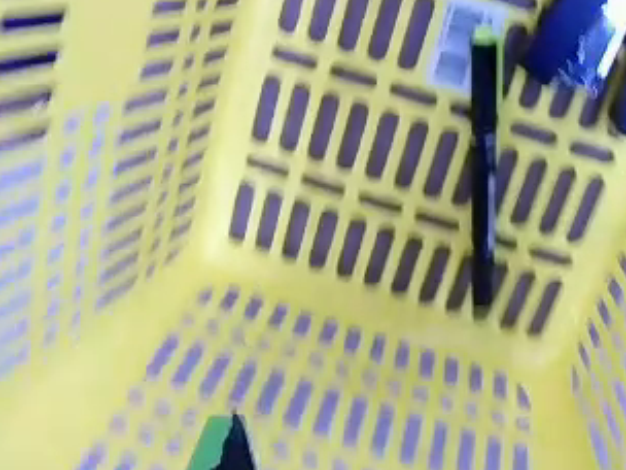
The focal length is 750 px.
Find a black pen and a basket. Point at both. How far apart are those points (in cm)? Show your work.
Black pen: pixel (484, 50), depth ≈ 30.1 cm
Basket: pixel (169, 182), depth ≈ 30.3 cm
Offset across the image ≈ 14.2 cm
Depth offset = 30.3 - 30.1 = 0.2 cm
Straight-line distance = √(offset across the image² + depth offset²) = √(14.2² + 0.2²) = 14.2 cm
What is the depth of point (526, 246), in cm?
34.2
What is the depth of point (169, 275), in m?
0.329
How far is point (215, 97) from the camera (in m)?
0.318
